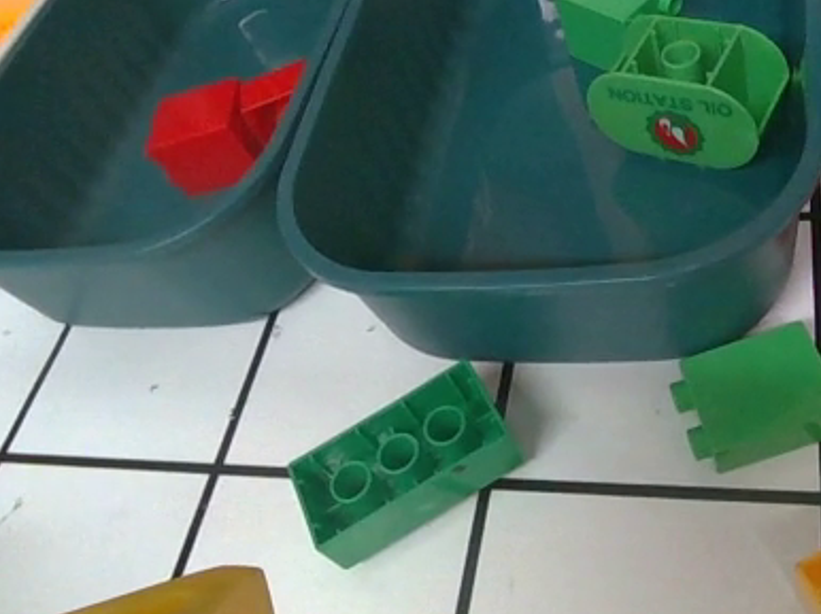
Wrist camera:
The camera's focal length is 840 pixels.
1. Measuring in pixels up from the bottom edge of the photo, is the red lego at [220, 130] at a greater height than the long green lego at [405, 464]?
Yes.
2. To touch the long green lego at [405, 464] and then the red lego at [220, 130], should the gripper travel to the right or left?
Left.
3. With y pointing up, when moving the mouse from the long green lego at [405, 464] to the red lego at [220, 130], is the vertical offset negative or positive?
Positive.
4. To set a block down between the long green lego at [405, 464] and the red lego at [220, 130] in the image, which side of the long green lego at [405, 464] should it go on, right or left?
Left.
